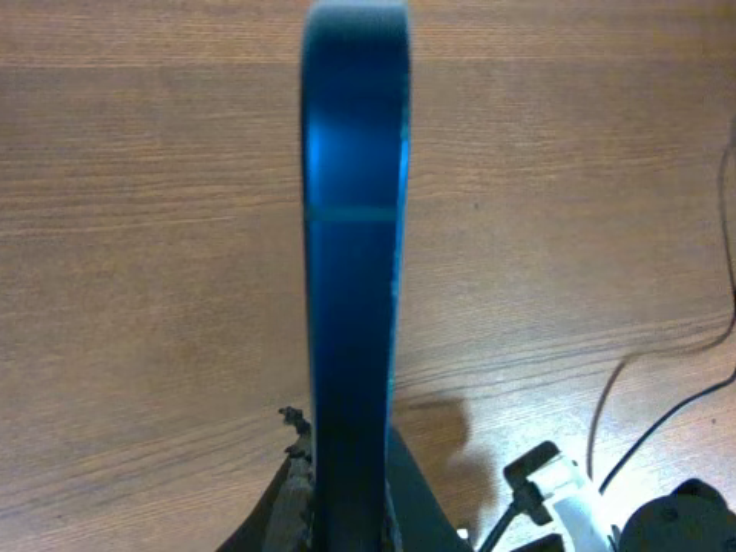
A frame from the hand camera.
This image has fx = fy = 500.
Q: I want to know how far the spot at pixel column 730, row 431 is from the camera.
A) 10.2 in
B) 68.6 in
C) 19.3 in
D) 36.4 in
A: C
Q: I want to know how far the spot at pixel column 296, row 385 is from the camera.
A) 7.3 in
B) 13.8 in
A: B
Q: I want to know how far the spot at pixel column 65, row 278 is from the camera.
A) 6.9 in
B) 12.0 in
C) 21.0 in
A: B
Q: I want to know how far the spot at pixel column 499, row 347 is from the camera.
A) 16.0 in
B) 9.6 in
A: A
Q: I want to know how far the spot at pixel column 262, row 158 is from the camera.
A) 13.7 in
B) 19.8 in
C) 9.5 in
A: A
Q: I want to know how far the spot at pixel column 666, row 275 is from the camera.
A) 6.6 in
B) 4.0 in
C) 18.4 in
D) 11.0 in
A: C
